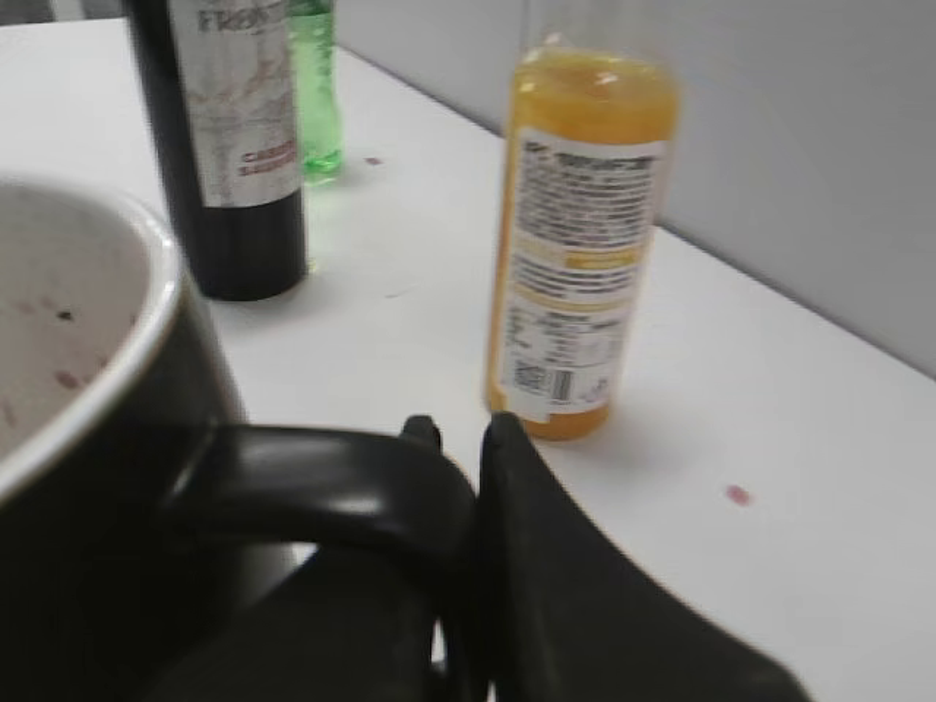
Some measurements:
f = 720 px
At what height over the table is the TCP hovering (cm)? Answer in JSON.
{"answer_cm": 9.3}
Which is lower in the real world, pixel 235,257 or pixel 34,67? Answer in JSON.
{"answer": "pixel 34,67"}
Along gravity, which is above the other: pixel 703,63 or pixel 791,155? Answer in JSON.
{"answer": "pixel 703,63"}
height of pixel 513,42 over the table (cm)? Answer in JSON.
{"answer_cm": 6.4}
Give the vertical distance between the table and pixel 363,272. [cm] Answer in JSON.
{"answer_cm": 0.0}
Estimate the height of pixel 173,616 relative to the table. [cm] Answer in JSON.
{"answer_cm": 11.0}
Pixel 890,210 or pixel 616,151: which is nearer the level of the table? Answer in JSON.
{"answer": "pixel 890,210"}
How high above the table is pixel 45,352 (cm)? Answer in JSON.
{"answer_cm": 10.4}
